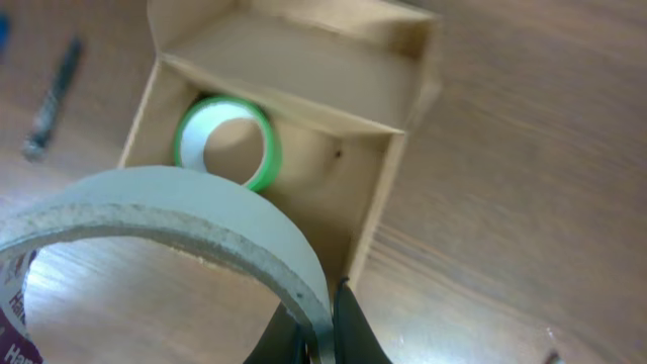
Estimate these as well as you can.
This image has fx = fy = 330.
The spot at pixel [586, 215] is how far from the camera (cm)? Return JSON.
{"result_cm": 31.3}
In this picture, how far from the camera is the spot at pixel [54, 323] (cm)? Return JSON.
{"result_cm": 34.5}
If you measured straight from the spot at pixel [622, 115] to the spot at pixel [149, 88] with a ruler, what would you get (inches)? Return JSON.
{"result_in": 16.9}
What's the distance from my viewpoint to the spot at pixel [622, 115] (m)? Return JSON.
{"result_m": 0.315}
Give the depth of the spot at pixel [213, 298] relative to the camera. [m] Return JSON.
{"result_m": 0.334}
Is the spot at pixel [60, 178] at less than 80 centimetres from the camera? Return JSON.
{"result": true}
